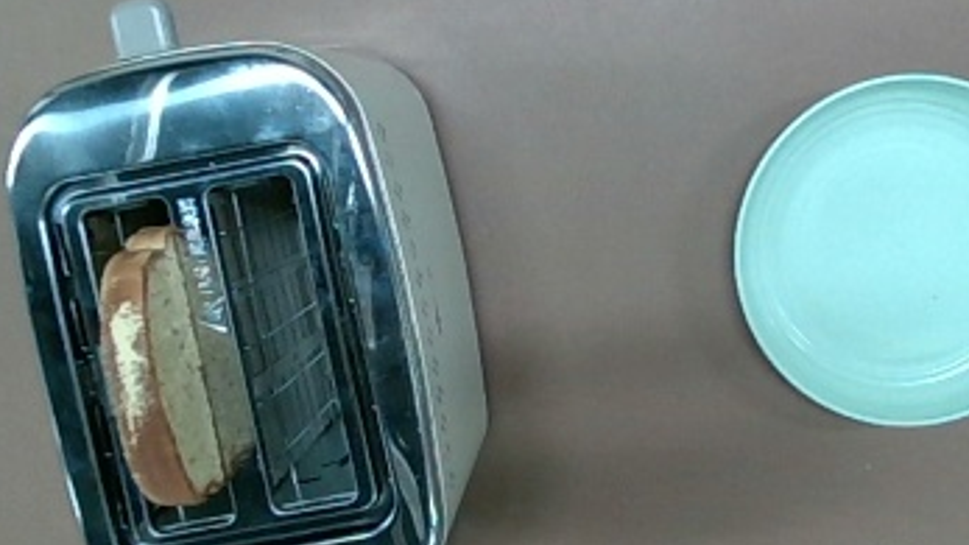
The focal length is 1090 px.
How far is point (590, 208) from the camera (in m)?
0.62
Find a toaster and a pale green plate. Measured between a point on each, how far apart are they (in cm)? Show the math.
Toaster: pixel (291, 160), depth ~ 43.4 cm
Pale green plate: pixel (911, 230), depth ~ 61.7 cm
Offset in the image plane ~ 30.0 cm
Depth offset = 61.7 - 43.4 = 18.3 cm
Distance = sqrt(offset in the image plane**2 + depth offset**2) = sqrt(30.0**2 + 18.3**2) = 35.1 cm
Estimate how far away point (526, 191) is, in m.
0.62
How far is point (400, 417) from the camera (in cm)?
44.5
